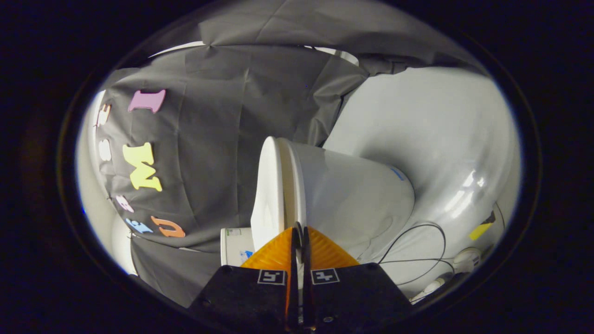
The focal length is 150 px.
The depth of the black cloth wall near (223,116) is 74.8 cm.
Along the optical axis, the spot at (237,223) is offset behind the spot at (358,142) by 48.8 cm.
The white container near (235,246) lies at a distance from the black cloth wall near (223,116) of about 78.7 cm.
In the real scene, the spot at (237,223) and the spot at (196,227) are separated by 41.9 cm, point to point.
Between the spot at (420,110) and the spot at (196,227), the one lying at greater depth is the spot at (196,227).
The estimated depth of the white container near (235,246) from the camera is 47.2 cm.
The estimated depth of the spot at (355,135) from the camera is 69.8 cm.
